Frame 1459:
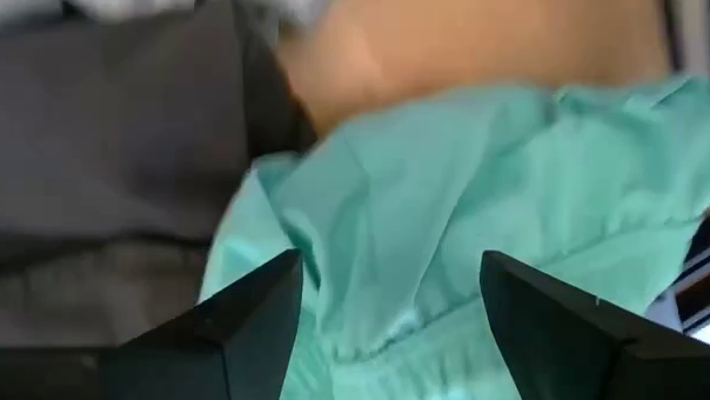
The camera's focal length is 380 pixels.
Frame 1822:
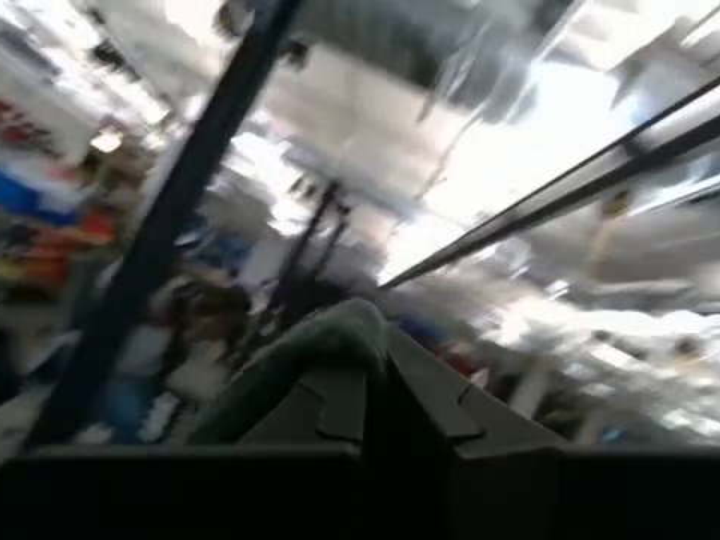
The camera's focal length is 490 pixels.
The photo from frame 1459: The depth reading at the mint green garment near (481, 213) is 15.0 cm.
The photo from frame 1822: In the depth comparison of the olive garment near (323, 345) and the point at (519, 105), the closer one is the olive garment near (323, 345).
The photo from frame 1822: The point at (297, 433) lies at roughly 6.1 cm from the camera.
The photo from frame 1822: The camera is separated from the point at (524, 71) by 230.0 cm.
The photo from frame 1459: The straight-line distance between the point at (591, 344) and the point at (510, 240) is 9.0 cm.
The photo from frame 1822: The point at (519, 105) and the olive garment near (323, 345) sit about 269.3 cm from each other.
